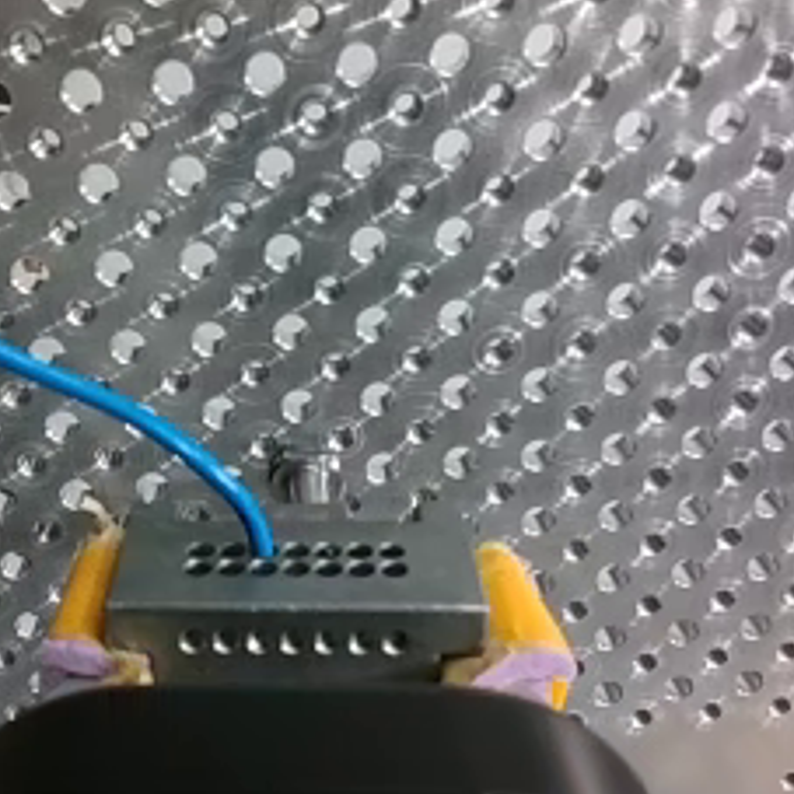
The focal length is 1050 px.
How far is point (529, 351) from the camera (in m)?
0.257
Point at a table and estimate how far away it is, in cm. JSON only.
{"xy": [673, 232], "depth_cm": 24.3}
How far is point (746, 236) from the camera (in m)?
0.244
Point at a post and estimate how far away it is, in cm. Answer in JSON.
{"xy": [292, 480], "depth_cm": 26.7}
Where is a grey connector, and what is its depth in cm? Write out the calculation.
Position in the image: (379, 631)
Opposite edges: (96, 592), (487, 605)
Apparent size = sqrt((487 - 96)**2 + (605 - 592)**2) = 391 px
True size ~ 5.2 cm
Distance from the camera = focal length * true size / apparent size = 1050 * 5.2 / 391 = 14.0 cm
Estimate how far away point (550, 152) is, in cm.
23.6
